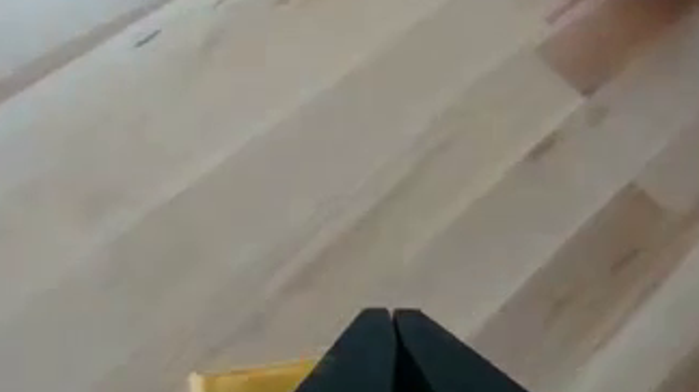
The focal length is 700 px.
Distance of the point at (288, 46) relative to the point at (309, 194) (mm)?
Somewhere around 84 millimeters.
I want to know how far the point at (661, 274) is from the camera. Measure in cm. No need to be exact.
Estimated at 33 centimeters.
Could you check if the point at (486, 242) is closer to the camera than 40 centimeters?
Yes
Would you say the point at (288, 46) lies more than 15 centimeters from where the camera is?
Yes
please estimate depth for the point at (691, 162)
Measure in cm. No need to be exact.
36 centimeters from the camera.
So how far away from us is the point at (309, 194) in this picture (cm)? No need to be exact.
Looks like 32 centimeters.
